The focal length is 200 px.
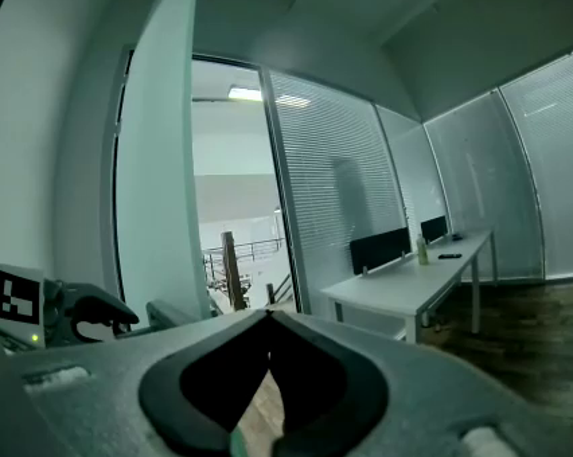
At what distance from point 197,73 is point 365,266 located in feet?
5.36

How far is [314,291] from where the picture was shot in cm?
117.9

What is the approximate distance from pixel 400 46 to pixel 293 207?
3190mm

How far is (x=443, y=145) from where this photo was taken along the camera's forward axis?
7.192ft

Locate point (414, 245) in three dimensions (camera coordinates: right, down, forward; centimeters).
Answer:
(120.1, 17.7, 174.8)

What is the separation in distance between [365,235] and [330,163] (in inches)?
23.01

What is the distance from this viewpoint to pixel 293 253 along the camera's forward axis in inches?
43.72

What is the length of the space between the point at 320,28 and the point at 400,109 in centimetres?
129.8

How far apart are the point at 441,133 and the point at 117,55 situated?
11.167ft

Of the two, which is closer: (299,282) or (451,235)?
(299,282)

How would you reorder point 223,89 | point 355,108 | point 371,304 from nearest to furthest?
point 371,304 < point 223,89 < point 355,108

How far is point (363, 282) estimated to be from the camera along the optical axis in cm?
117.1

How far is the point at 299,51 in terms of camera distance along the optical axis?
1.32 metres

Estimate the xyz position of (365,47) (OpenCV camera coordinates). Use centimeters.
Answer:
(105.9, -226.3, 190.9)

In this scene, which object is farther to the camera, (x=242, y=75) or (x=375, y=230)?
(x=375, y=230)

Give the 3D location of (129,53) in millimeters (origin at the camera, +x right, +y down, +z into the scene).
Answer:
(-883, -977, 693)

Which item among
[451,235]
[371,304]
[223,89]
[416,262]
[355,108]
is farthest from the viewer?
[451,235]

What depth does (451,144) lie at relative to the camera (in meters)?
2.10

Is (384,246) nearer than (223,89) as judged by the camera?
No

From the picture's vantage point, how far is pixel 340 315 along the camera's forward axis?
113.9 centimetres

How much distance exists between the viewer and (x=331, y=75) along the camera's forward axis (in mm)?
1474

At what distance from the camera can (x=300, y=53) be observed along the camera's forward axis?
1330 millimetres

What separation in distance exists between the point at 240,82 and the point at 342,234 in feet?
3.95
